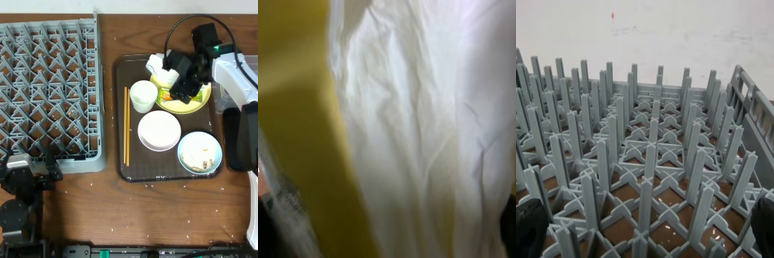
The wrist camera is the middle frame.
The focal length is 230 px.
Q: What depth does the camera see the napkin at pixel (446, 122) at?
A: 10.1 cm
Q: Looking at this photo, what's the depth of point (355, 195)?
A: 10.7 cm
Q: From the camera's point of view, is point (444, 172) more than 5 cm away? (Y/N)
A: Y
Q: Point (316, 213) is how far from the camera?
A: 10.7 cm
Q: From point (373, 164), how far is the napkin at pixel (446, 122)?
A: 3.7 cm
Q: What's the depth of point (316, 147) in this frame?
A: 10.4 cm
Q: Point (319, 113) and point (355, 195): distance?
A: 4.1 cm
